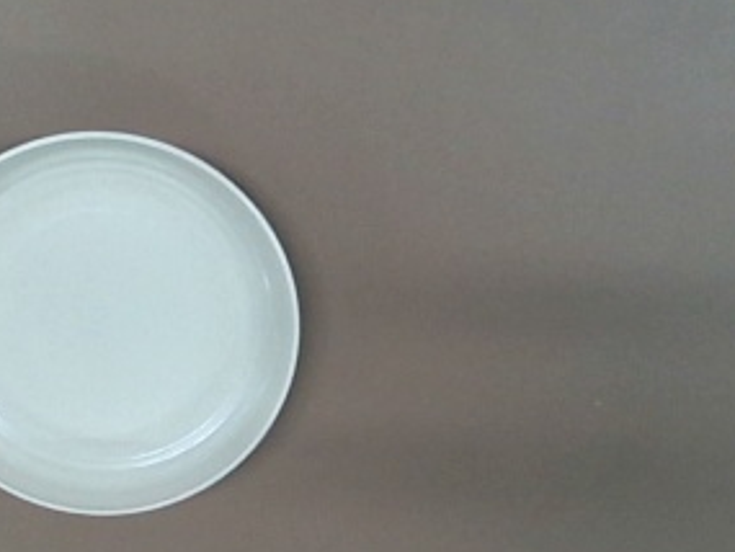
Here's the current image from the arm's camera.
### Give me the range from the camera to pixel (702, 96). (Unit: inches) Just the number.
20.9

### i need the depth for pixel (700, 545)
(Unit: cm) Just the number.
58.8

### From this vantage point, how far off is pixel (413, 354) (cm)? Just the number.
53.7

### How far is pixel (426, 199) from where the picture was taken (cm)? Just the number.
52.0

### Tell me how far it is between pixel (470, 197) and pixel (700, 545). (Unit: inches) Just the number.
9.6

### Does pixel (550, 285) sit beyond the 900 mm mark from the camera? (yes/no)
no

